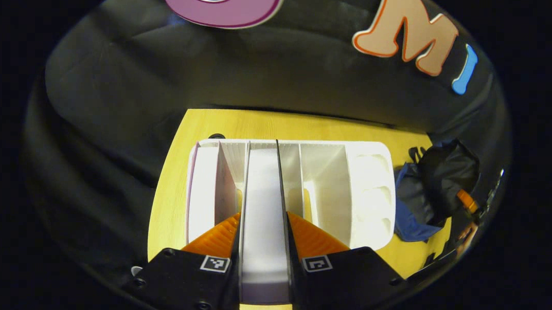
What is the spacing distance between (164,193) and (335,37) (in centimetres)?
52.8

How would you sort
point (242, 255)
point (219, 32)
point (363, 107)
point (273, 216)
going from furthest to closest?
1. point (363, 107)
2. point (219, 32)
3. point (273, 216)
4. point (242, 255)

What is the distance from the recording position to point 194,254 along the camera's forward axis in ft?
0.219

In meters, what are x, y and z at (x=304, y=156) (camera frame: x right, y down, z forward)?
(0.051, 0.002, 0.288)

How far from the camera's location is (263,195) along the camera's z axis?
0.467ft

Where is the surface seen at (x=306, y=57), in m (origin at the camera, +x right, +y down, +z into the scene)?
(0.064, -0.212, 0.264)

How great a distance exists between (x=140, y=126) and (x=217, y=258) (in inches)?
19.89

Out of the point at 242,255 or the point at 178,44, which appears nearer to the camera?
the point at 242,255

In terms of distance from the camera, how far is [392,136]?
52.2 cm

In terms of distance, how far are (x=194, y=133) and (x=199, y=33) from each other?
1.014 ft

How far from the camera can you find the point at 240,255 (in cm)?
8.5

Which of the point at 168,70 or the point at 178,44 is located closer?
the point at 178,44

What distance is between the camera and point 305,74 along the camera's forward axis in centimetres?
31.2

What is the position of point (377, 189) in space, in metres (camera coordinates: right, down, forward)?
(0.183, 0.071, 0.249)

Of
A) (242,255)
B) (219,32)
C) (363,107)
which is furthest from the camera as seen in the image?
(363,107)

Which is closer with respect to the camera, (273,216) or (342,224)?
(273,216)

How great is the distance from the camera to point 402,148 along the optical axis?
0.508 metres

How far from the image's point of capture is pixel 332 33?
198mm

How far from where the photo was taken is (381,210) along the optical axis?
234 millimetres

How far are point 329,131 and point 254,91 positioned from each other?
26.3cm

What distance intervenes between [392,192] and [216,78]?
0.462m

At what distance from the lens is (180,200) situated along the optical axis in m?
0.329

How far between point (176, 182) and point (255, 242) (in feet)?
1.115
